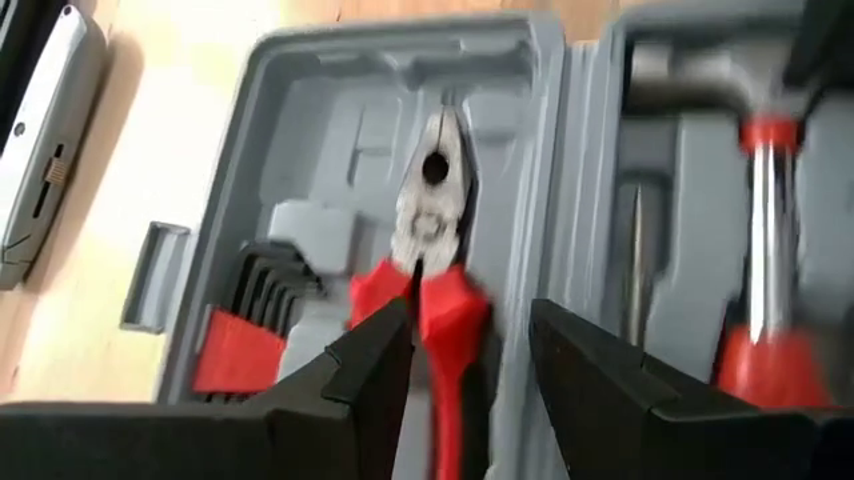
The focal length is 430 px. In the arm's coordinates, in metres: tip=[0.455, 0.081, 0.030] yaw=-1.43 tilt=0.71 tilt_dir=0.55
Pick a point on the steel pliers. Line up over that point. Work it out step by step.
Steel pliers: pixel (434, 254)
Going straight down, the gripper lands at: (482, 324)
Gap right in the image: about -0.015 m
Gap up in the image: about 0.022 m
Image right, in the arm's axes = (cos(yaw), sin(yaw)) = (cos(-1.43), sin(-1.43)) = (0.140, -0.990)
Image up, in the arm's axes = (-sin(yaw), cos(yaw)) = (0.990, 0.140)
Move = gap right * image right + gap up * image up = -0.015 * (0.140, -0.990) + 0.022 * (0.990, 0.140) = (0.020, 0.018) m
New position = tip + move = (0.455, 0.081) + (0.020, 0.018) = (0.475, 0.099) m
Length of the move = sqrt(0.020^2 + 0.018^2) = 0.027 m
Lined up before the move (within 0.02 m)? 0.027 >= 0.02, so no
